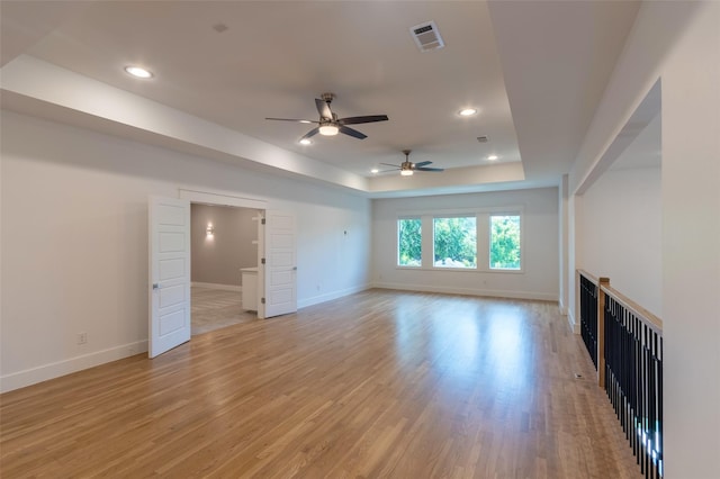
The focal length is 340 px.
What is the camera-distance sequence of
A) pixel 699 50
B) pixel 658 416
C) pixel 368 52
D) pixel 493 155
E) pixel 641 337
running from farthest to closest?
pixel 493 155 → pixel 368 52 → pixel 641 337 → pixel 658 416 → pixel 699 50

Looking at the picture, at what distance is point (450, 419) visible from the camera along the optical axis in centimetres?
276

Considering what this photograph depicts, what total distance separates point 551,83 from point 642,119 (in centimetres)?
77

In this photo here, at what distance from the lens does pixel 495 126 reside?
4.83 metres

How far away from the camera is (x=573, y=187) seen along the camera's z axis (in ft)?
17.7

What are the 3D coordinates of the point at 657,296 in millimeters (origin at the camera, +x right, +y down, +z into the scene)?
(4906, 937, 5555)

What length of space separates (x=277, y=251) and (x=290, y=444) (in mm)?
4386

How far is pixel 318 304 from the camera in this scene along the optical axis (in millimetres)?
7734

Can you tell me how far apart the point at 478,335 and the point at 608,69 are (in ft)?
12.6

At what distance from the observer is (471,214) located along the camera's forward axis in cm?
899

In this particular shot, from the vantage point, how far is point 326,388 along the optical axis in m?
3.36

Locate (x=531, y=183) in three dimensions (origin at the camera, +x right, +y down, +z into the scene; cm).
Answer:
(387, -126, 760)

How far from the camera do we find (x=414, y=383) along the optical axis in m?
3.46

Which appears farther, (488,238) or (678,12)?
(488,238)

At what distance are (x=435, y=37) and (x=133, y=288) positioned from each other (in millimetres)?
4543

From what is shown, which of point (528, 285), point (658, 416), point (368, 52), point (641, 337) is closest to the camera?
point (658, 416)

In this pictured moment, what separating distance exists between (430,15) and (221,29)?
5.21ft

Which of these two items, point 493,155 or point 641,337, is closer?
point 641,337

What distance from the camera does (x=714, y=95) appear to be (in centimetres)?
106

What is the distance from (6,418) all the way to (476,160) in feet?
24.4

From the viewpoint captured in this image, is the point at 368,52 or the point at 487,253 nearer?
the point at 368,52

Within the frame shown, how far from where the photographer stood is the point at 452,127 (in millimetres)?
4902

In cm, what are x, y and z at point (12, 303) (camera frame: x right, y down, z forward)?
(-348, 64, 338)
